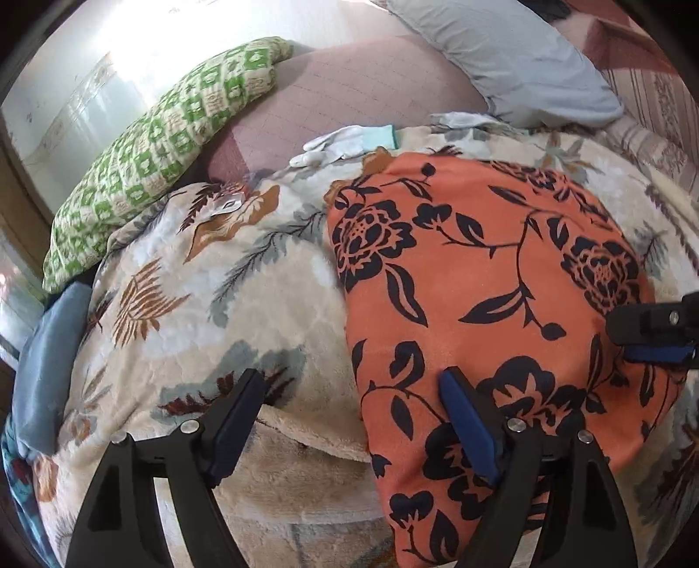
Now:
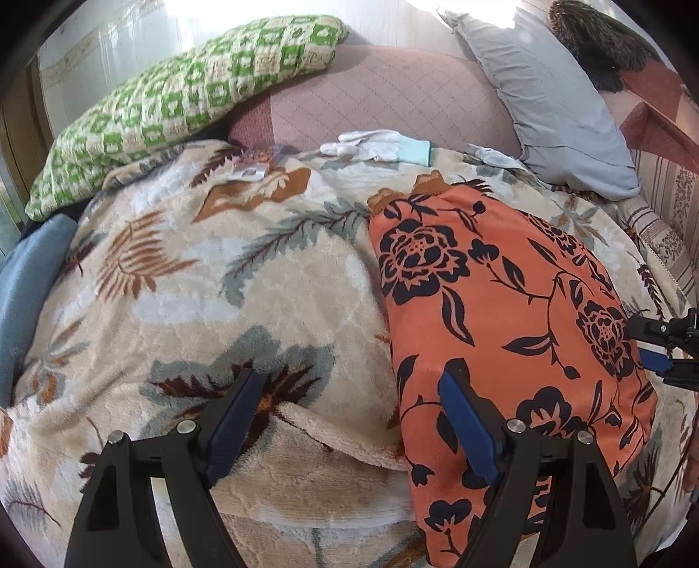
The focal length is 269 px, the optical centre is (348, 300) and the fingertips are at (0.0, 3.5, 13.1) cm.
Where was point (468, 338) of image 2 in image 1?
[417, 313]
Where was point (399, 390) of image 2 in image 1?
[356, 378]
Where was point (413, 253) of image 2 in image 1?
[355, 237]
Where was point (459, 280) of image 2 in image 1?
[404, 253]
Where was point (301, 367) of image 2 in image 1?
[275, 370]
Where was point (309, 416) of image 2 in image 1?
[279, 414]
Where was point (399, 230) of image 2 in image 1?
[344, 218]
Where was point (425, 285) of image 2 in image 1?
[367, 267]
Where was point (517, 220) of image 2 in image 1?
[477, 171]
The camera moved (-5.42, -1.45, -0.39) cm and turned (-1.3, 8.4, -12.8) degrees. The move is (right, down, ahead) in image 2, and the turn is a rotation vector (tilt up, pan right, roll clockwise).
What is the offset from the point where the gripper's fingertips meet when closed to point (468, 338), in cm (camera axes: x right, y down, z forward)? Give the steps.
Same point in image 1: (417, 313)
Lens distortion: too large to triangulate
Depth ≈ 13.5 cm
Right of the camera ≈ 6.5 cm
Down from the camera ≈ 2.1 cm
From the fingertips = (right, down, depth) − fingertips = (6.5, 2.1, 13.5) − (0.0, 3.5, 13.1) = (6.5, -1.4, 0.4) cm
Is that point where the fingertips would close? no
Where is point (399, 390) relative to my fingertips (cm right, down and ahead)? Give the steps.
Same point in image 1: (356, 378)
Lens distortion: small
With the camera's turn undone = (356, 378) rotated by (1.3, -8.4, 12.8) degrees = (300, 368)
Parallax in x = 300 − 399 = -99 px
Pixels from centre = 300 − 348 = -48 px
Depth = (focal length × move right − pixels from centre × move ahead) / parallax = (269 × (-5.42) − (-48) × (-0.39)) / (-99) = (-1457.98 − 18.72) / (-99) = -1476.7 / (-99) = 14.9 cm
Right of the camera ≈ 3.0 cm
Down from the camera ≈ 5.3 cm
From the fingertips = (right, down, depth) − fingertips = (3.0, 5.3, 14.9) − (0.0, 3.5, 13.1) = (3.0, 1.8, 1.8) cm
Is that point where the fingertips would close? no
